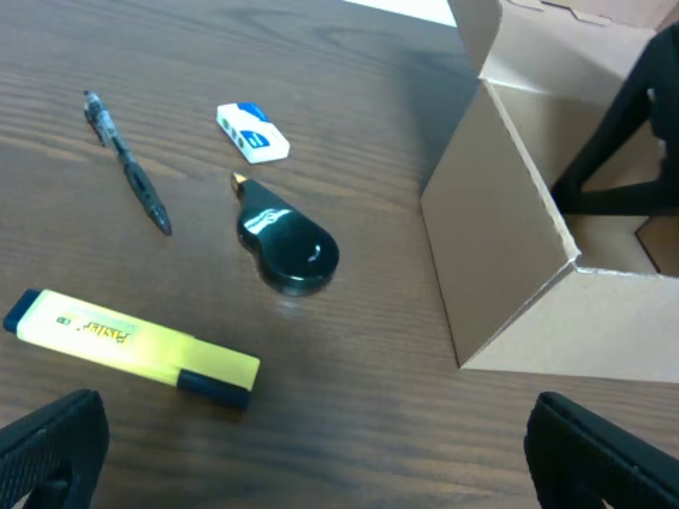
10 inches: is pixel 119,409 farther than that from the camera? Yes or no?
no
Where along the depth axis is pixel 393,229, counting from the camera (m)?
Maybe 0.31 metres.
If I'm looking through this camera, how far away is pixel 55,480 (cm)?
I'd say 8 centimetres.
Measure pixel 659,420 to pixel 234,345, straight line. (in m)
Looks like 0.25 metres.
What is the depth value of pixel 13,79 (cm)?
31 centimetres.
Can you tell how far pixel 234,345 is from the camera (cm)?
I'd say 23 centimetres.
